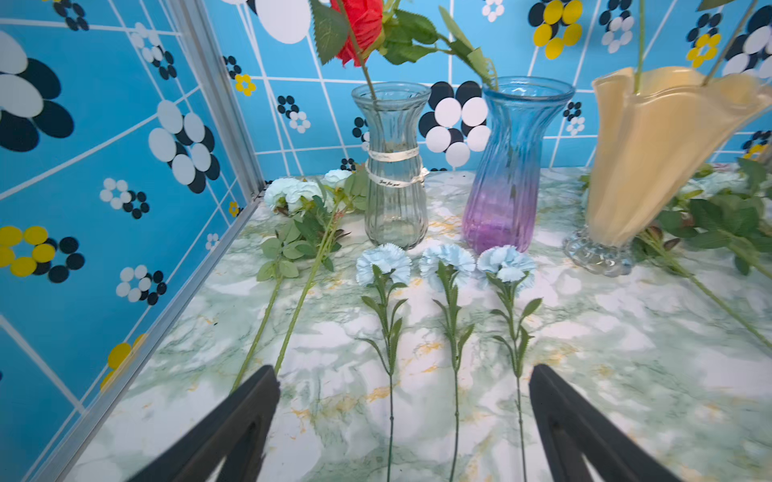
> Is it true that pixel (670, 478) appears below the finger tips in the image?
yes
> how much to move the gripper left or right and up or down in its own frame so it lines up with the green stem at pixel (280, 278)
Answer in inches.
6.7 to the left, 5.9 down
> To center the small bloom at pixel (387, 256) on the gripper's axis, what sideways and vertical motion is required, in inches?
0.6 to the left, 4.4 down
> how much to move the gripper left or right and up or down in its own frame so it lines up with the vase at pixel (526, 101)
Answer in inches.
5.3 to the right, 2.7 up
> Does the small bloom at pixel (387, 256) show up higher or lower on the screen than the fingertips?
higher
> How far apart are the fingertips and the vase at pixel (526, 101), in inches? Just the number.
11.3
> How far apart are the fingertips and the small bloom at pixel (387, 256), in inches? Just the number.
10.7
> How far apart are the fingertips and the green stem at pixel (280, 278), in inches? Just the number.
13.3
